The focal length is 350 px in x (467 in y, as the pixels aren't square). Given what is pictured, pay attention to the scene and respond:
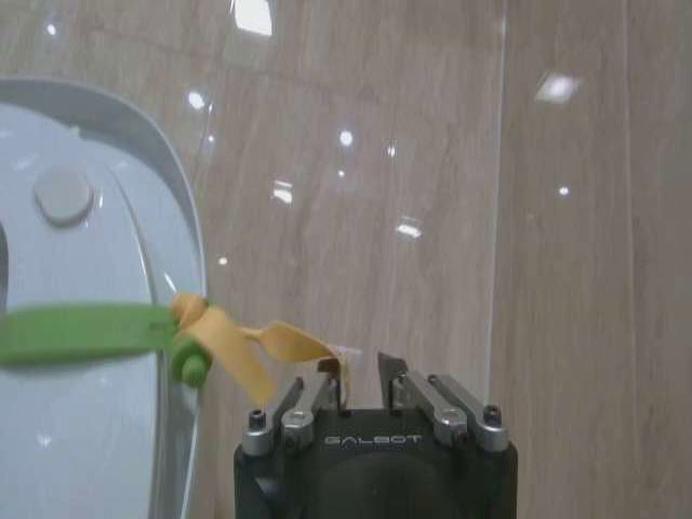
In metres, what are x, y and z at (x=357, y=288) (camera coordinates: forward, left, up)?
(0.502, -0.010, -0.026)

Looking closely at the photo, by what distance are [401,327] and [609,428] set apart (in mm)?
256

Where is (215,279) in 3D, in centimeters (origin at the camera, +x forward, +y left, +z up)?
(49.1, 18.9, -1.6)

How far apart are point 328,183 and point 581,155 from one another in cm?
32.6

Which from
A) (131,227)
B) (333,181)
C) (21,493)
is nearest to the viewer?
(21,493)

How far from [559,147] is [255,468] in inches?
16.88

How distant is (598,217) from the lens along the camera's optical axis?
32.4 cm

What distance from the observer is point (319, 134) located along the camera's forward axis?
55.8 cm

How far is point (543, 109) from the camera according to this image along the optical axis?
457mm

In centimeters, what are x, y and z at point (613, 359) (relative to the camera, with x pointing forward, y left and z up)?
(28.0, -21.1, -5.8)

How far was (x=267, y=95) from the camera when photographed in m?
0.566

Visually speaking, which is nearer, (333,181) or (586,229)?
(586,229)

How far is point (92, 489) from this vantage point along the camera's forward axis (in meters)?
0.155

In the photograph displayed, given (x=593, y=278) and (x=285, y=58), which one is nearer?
(x=593, y=278)

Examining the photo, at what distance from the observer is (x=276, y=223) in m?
0.519

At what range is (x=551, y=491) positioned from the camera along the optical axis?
32.3 centimetres

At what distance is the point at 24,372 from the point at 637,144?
1.434ft

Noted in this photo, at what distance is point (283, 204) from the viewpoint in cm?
52.7

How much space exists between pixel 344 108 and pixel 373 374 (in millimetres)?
319

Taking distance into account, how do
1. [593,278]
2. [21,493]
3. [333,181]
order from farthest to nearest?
[333,181]
[593,278]
[21,493]

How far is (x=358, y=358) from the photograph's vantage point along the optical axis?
1.565 ft

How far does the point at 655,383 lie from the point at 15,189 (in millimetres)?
446

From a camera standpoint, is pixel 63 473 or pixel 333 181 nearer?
pixel 63 473
